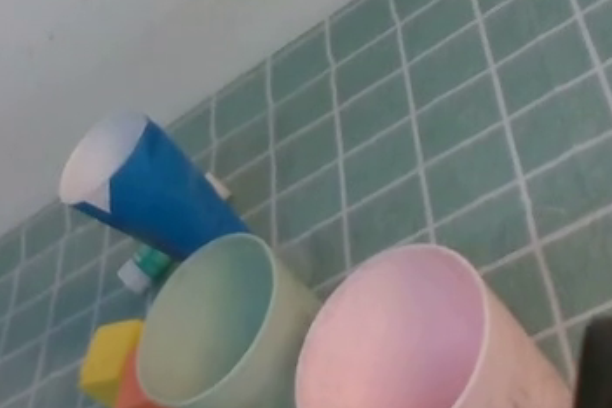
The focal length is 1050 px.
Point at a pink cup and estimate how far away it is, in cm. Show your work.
Pixel: (424, 389)
Edge pixels: (297, 375), (558, 375)
Span in the image = 558 - 297 = 261 px
Real span: about 8.3 cm
Distance = focal length * real span / span in the image = 1050 * 8.3 / 261 = 33.4 cm
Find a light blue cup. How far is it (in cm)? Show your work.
Pixel: (126, 176)
Edge pixels: (135, 236), (180, 152)
Span in the image = sqrt((180 - 135)^2 + (236 - 152)^2) = 95 px
Real span: about 4.7 cm
Distance = focal length * real span / span in the image = 1050 * 4.7 / 95 = 51.9 cm
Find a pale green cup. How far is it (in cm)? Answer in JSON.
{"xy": [231, 316], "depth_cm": 45.6}
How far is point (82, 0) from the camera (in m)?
0.60
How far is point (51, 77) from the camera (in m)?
0.64
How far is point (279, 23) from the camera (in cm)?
61.1
